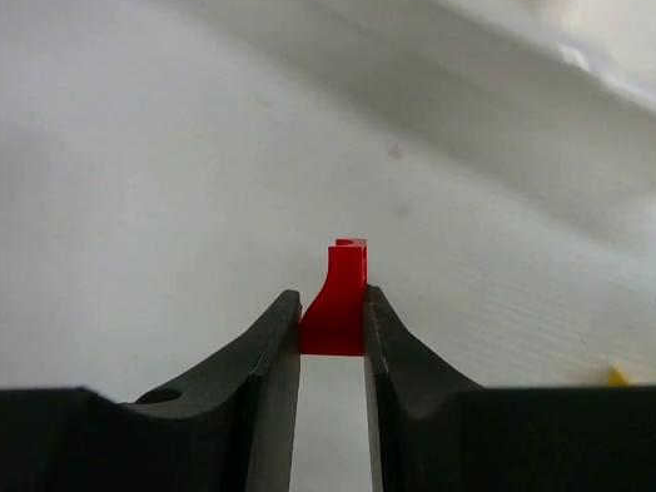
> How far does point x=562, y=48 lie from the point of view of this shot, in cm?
20 centimeters
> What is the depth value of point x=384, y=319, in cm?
11 centimeters
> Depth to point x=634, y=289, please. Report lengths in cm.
20 centimeters
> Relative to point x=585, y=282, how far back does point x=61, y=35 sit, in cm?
9 centimeters
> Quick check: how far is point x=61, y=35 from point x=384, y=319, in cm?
29 centimeters
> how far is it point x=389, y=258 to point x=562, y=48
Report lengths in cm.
12 centimeters
